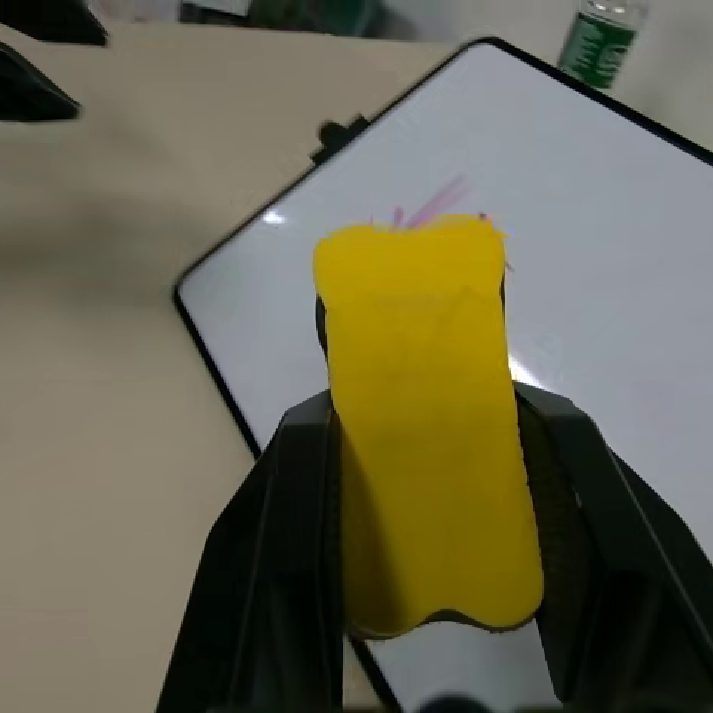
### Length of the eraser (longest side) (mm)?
Around 59 millimeters.

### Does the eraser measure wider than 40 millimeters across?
No.

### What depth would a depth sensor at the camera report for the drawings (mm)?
Around 247 millimeters.

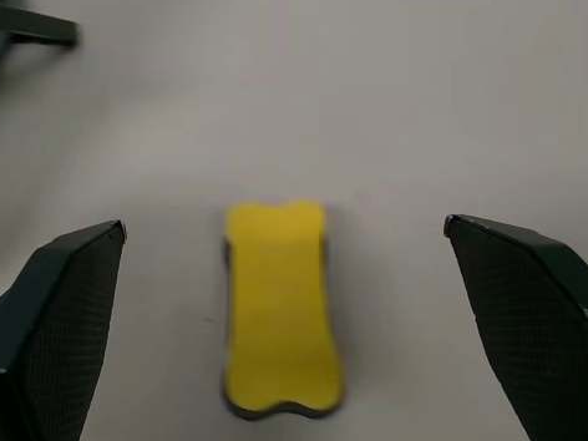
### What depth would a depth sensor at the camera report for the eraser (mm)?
Around 152 millimeters.

